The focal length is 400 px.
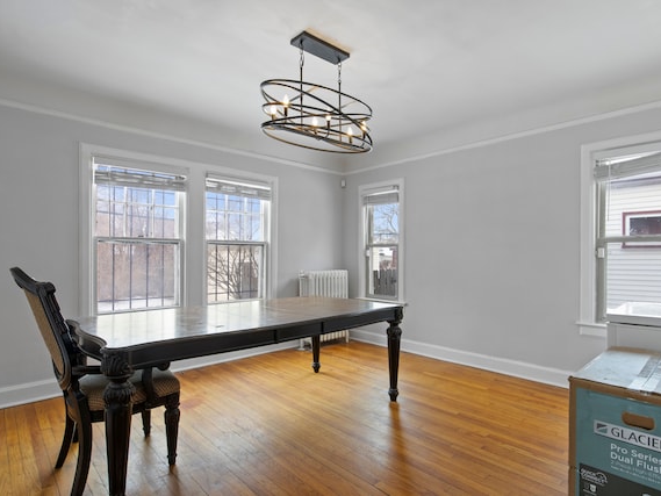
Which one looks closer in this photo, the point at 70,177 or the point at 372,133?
the point at 70,177

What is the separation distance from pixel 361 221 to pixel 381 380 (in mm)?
2409

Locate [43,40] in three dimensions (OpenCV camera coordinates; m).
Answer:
(-1.89, -1.37, 2.69)

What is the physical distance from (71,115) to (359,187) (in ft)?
11.0

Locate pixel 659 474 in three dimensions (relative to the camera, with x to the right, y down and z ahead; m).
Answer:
(0.85, 0.58, 1.00)

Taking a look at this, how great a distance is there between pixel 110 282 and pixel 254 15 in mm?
2793

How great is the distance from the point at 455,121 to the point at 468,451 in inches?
127

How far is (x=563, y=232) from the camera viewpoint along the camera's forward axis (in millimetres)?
3644

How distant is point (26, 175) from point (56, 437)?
2.08m

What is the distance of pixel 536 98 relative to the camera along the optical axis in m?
3.58

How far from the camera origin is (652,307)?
5.69ft

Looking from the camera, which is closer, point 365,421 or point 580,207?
point 365,421

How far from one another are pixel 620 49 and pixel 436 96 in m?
1.39

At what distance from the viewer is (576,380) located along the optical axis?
44.5 inches

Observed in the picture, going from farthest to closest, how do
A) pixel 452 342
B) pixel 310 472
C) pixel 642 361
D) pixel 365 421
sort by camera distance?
pixel 452 342 > pixel 365 421 > pixel 310 472 > pixel 642 361

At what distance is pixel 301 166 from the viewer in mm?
5337

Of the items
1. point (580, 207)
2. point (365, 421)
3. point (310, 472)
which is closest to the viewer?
point (310, 472)

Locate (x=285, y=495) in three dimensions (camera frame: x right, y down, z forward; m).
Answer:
(-0.23, 1.25, 2.03)

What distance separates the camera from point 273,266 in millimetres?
5010

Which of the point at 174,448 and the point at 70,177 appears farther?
the point at 70,177

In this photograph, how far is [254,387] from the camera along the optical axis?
3.65 m

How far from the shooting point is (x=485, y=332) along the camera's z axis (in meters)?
4.18

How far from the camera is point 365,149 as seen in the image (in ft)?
9.93
